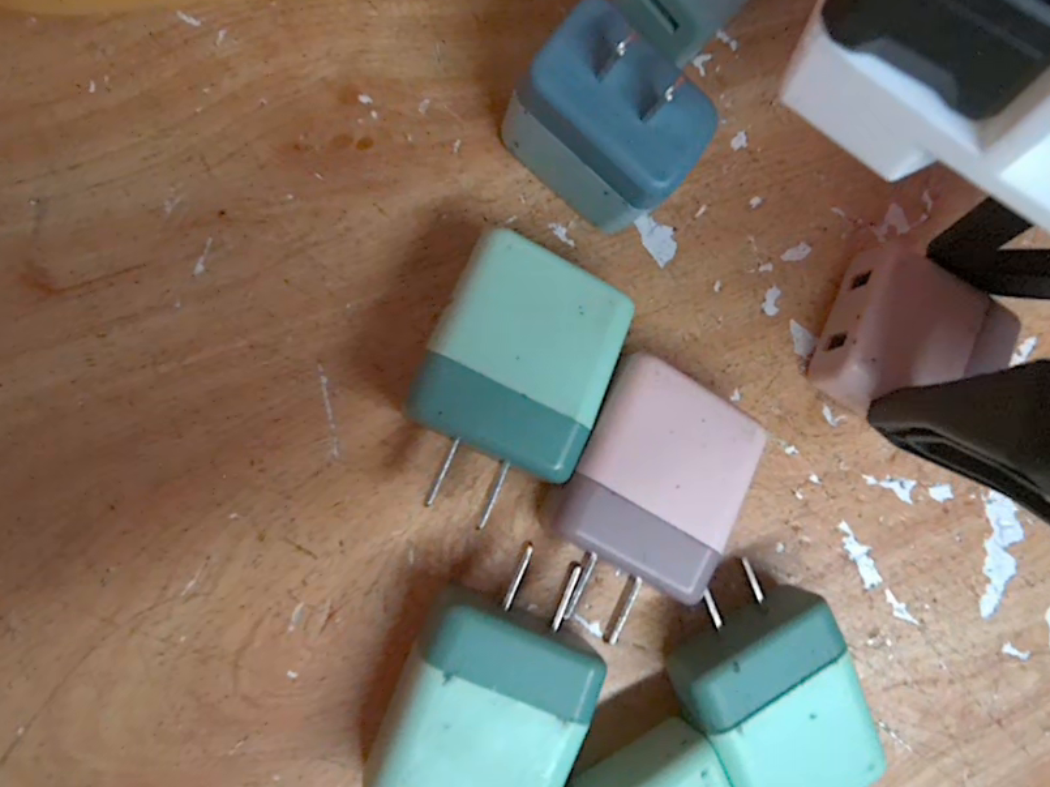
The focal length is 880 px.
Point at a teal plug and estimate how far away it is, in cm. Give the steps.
Position in the image: (765, 675)
Edge pixels: (707, 735), (850, 657)
Size in pixels = sqrt((850 - 707)^2 + (735 - 657)^2) = 163 px
True size: about 4.0 cm
Distance from the camera = focal length * true size / size in pixels = 880 * 4.0 / 163 = 21.6 cm
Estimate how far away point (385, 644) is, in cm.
20.9
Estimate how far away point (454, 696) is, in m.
0.188
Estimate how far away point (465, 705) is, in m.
0.188
